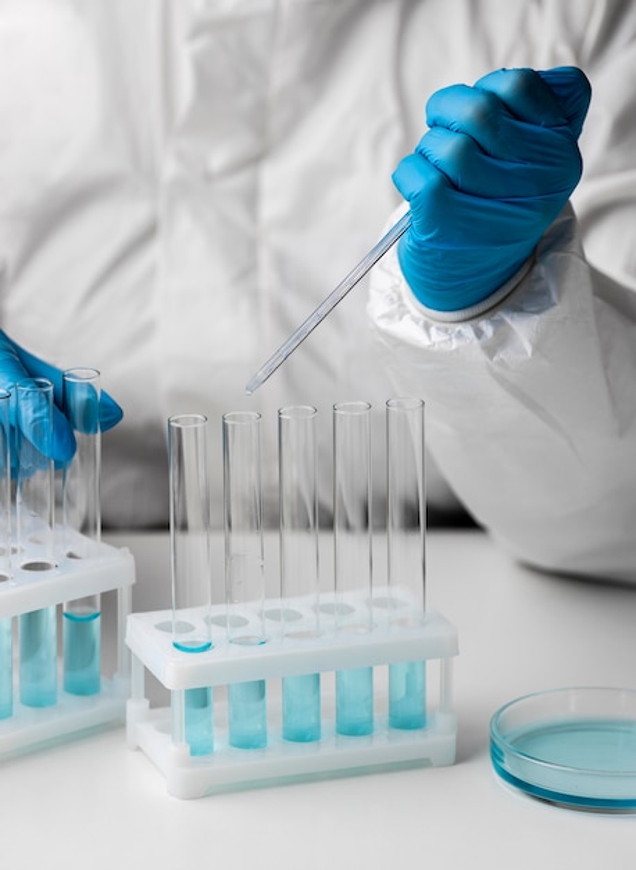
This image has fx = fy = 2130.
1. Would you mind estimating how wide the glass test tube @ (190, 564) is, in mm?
16 millimeters.
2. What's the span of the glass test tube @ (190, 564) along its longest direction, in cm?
14.4 centimeters.
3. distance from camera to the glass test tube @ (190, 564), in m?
0.905 meters.
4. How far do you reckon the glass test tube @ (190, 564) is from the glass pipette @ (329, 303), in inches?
5.3 inches.
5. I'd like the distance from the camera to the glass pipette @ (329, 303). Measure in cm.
94.3 centimeters.
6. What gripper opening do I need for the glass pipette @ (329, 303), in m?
0.006 meters.
